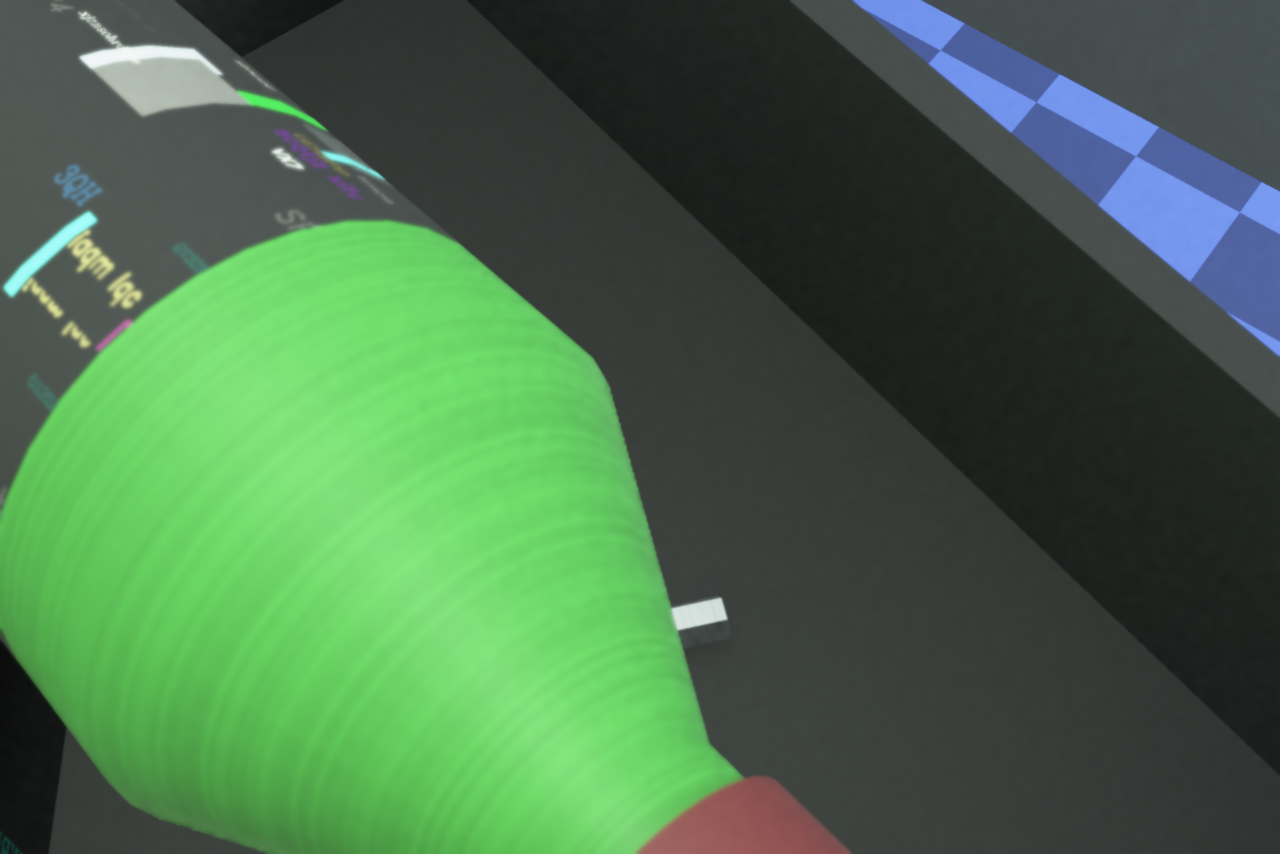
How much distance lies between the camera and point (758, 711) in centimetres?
28.0

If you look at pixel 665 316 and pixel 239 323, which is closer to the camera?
pixel 239 323

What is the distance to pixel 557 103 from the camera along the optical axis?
1.133 feet

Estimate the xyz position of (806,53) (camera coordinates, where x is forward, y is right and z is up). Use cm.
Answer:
(26.7, 2.6, 5.8)

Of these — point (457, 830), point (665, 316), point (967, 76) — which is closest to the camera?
point (457, 830)

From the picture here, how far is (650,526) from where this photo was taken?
0.297m

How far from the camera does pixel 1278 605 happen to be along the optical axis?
0.820ft

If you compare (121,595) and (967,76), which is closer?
(121,595)

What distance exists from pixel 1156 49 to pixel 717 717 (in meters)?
0.525

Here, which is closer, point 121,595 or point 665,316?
point 121,595

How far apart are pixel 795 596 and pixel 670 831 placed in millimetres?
140

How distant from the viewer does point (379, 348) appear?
0.166 meters

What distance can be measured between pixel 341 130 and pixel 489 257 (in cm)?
4.4

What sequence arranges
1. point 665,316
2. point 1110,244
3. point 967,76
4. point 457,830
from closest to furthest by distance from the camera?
1. point 457,830
2. point 1110,244
3. point 665,316
4. point 967,76

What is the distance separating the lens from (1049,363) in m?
0.262

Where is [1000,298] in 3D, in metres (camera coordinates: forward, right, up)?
(0.263, 0.055, 0.020)

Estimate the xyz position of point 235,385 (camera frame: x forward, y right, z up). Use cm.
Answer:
(16.4, -3.9, 0.4)

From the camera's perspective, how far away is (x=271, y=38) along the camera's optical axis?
35.2cm

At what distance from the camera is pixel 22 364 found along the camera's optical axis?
17.3 centimetres

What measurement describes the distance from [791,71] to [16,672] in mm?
151

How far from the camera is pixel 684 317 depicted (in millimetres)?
319

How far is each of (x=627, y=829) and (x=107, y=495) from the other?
0.194ft
